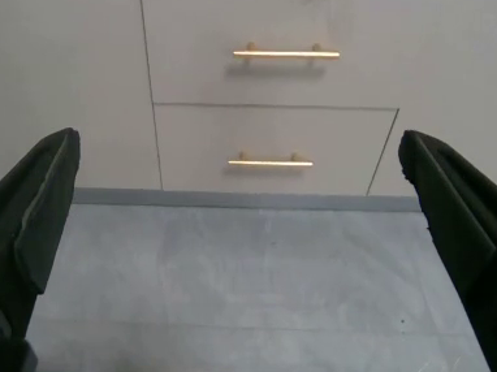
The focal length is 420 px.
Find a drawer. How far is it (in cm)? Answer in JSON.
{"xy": [336, 138], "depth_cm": 71.8}
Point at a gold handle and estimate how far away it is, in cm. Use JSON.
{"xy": [246, 53], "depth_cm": 59.6}
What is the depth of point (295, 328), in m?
0.73
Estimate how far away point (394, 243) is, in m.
0.85
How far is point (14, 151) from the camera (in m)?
0.77
